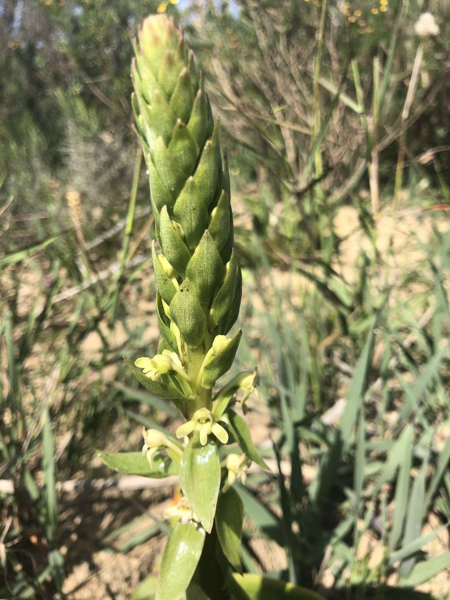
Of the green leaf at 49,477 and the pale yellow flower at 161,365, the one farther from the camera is the green leaf.
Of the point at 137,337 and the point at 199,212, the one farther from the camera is the point at 137,337.
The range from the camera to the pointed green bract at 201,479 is 0.161 m.
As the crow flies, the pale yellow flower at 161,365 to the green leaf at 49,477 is 0.139 m.
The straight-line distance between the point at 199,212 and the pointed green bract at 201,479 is 0.083 m.
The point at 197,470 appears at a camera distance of 0.164 m.
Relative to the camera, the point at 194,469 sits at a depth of 0.164 m.
